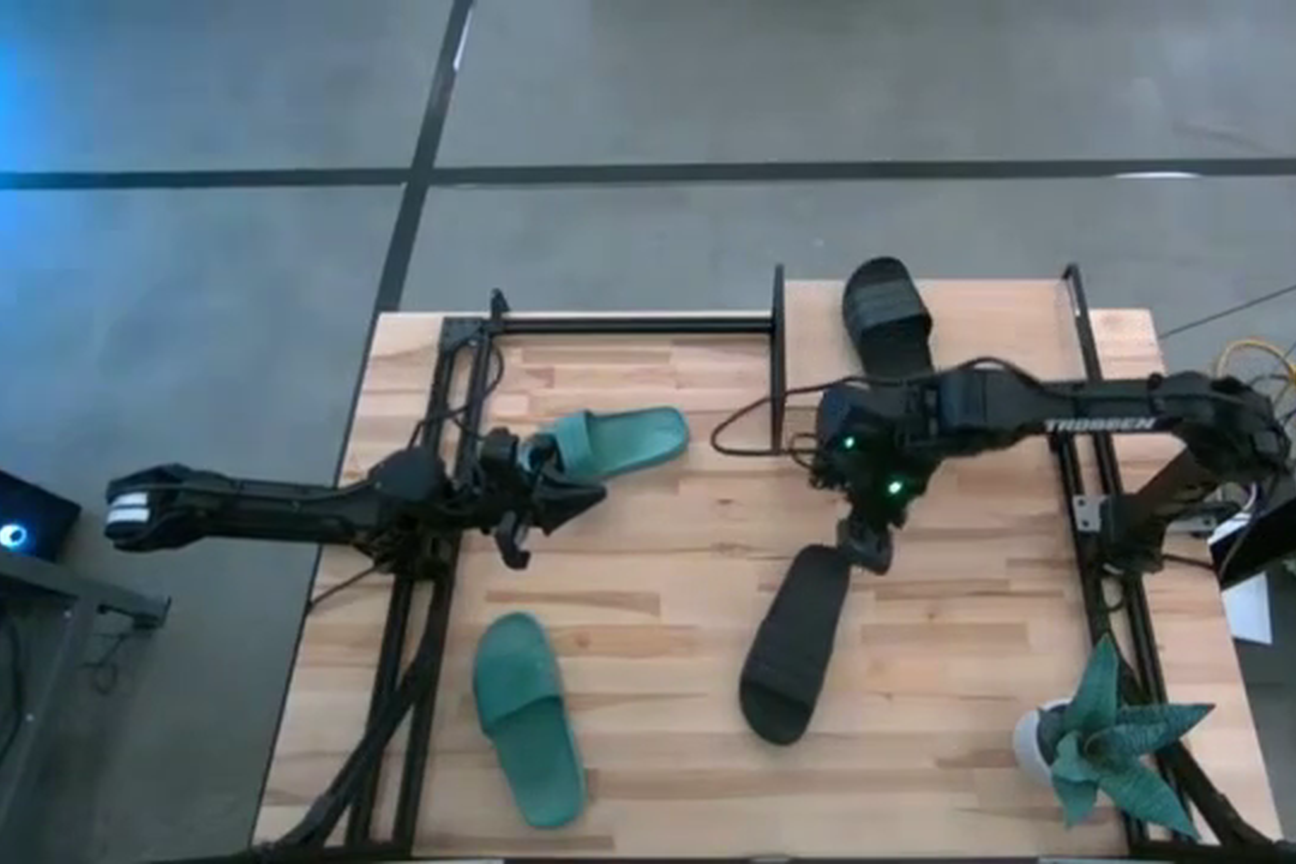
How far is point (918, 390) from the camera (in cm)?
71.2
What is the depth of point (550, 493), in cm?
84.6
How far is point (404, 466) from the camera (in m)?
0.784
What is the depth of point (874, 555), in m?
0.728
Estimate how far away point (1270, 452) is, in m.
0.657
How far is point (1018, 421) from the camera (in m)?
0.659
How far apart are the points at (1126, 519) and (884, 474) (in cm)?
33.8
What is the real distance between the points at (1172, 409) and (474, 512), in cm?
69.7
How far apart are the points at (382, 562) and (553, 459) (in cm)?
23.7
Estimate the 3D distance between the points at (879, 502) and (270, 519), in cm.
64.9
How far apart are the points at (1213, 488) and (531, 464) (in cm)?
73.6
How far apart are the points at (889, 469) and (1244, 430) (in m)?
0.311
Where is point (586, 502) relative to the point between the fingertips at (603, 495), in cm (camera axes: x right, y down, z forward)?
-1.8, 0.8, -0.6
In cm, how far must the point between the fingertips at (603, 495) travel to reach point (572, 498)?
3.5
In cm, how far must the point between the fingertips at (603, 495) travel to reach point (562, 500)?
4.5
